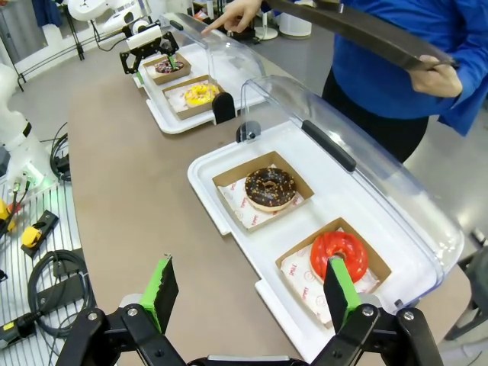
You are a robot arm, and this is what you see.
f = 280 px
Prompt: how far away is the nut-topped chocolate donut near (x=270, y=186) from the camera in this shot
Measure in mm.
Response: 495 millimeters

Prompt: Wider than 60 millimeters? I mean the nut-topped chocolate donut near (x=270, y=186). Return a boolean.
Response: true

Prompt: Find the distance between the nut-topped chocolate donut near (x=270, y=186) and the red donut near (x=343, y=244). Measure in mm.
Response: 166 millimeters

Prompt: Give me the depth of the cardboard tray near (x=160, y=79). Measure in mm.
Response: 764 millimeters

